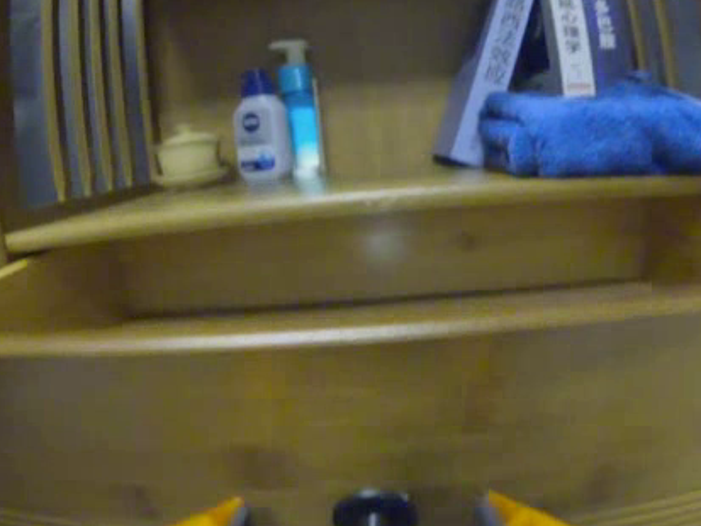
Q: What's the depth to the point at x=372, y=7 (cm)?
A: 64.6cm
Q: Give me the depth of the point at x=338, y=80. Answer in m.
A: 0.673m
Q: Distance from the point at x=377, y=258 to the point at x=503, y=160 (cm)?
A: 14.0cm
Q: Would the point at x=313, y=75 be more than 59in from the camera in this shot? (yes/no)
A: no
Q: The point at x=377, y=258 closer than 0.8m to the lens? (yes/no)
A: yes
